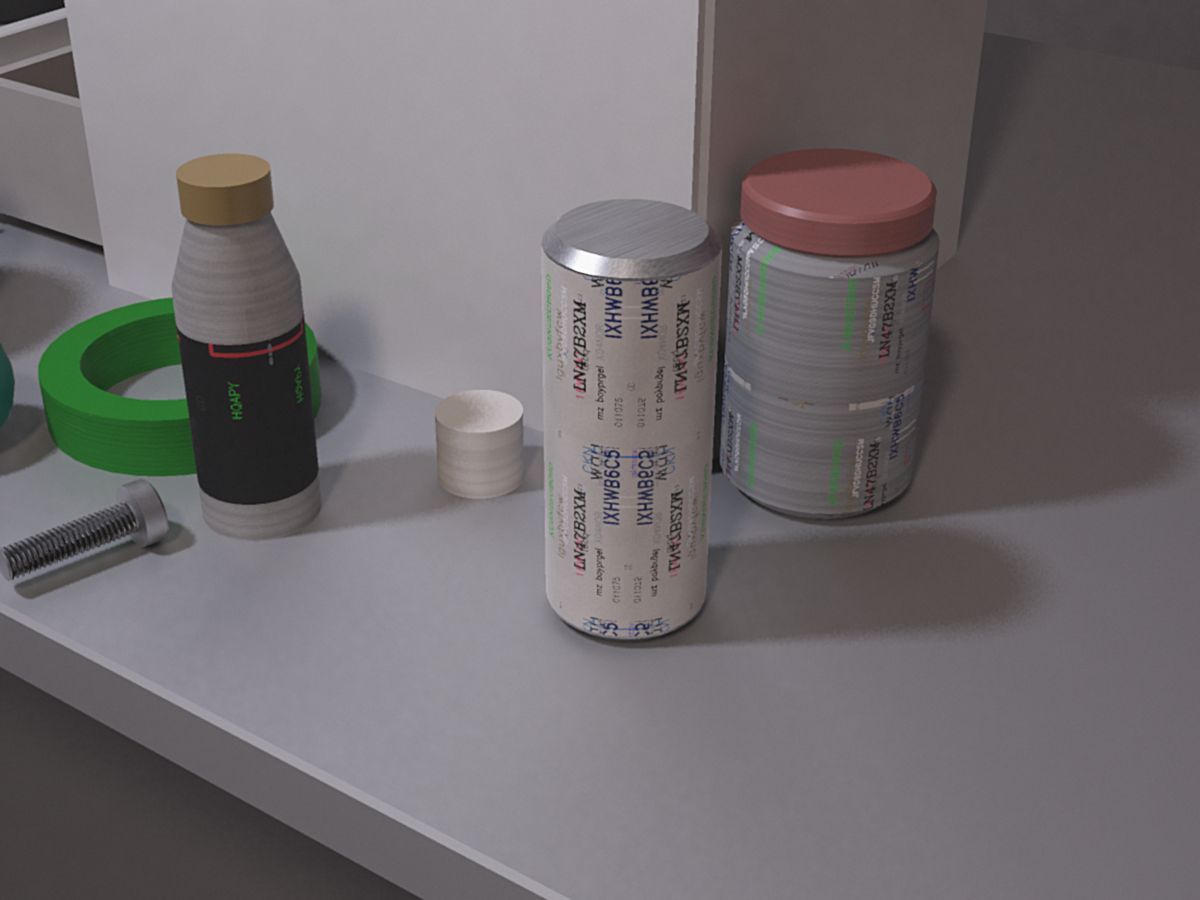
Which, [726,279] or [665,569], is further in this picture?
[726,279]

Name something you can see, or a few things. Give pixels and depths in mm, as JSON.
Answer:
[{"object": "jar", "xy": [827, 330], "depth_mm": 554}, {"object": "bolt", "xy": [91, 531], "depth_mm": 563}]

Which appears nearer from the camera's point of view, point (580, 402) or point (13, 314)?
point (580, 402)

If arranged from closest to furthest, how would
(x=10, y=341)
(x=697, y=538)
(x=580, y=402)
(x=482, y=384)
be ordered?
(x=580, y=402) < (x=697, y=538) < (x=482, y=384) < (x=10, y=341)

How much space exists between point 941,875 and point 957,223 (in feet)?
1.37

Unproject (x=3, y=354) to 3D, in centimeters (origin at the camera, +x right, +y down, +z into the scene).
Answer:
(-22.3, -3.6, 62.2)

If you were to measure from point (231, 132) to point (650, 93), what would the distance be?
0.21 meters

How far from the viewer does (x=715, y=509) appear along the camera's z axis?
60.4cm

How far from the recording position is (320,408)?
66.7 cm

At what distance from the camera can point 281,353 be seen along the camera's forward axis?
1.818 ft

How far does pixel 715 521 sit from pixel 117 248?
0.32 meters

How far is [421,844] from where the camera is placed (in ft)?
1.52

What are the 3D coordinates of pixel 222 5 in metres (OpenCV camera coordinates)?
(-0.148, -0.174, 0.649)

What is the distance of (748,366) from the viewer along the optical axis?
0.58 metres

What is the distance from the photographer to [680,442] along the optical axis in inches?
19.62

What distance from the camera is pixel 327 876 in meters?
1.60

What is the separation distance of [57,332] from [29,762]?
113.9 centimetres

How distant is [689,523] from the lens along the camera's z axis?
0.52 metres
